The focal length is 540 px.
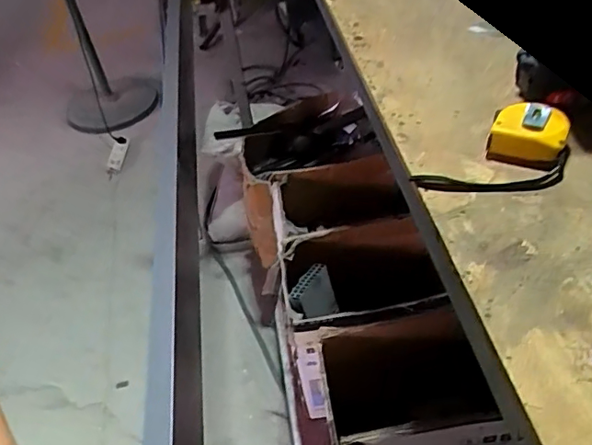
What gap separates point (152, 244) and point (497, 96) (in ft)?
4.590

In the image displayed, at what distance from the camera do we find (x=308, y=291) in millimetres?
982

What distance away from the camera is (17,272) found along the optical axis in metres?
1.815

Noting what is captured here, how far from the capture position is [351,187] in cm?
120.4

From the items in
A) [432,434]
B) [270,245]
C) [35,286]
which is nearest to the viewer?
[432,434]

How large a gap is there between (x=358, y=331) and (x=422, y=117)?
1.390ft

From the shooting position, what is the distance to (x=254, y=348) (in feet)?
4.740

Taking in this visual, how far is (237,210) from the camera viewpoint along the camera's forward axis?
5.463ft

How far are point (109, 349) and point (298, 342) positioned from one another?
0.836m

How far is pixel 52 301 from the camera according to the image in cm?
169.5

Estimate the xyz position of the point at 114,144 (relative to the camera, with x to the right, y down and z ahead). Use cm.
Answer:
(-75.9, -32.5, 225.3)

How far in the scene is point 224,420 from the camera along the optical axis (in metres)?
1.306

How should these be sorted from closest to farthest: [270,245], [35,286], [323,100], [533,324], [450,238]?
1. [533,324]
2. [450,238]
3. [270,245]
4. [323,100]
5. [35,286]

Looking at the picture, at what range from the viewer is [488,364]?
0.385m

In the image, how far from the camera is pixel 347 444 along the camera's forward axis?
748 mm

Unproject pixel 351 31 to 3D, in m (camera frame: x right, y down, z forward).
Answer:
(0.076, -0.260, 0.733)

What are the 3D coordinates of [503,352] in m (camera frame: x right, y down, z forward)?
(0.144, 0.090, 0.373)

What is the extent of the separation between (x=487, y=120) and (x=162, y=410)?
1123 mm

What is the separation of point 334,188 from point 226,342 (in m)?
0.550

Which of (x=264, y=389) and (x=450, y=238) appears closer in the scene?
(x=450, y=238)

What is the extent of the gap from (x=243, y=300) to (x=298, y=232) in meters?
0.584

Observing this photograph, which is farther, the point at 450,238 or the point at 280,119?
the point at 280,119

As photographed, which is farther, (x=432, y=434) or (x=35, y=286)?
(x=35, y=286)
